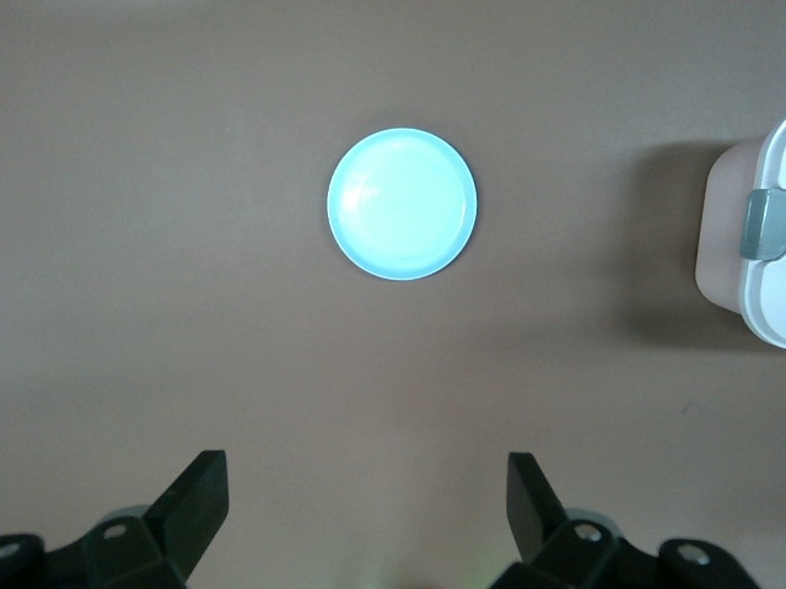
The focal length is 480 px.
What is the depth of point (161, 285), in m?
0.643
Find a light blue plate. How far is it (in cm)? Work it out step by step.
Position in the image: (402, 196)
Opposite edges: (401, 129), (401, 279)
Size in the image = 279 - 129 = 150 px
Real size ~ 18.3 cm
Distance from the camera = focal length * real size / size in the image = 480 * 18.3 / 150 = 58.6 cm
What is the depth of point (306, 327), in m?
0.640
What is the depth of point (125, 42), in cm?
59.4
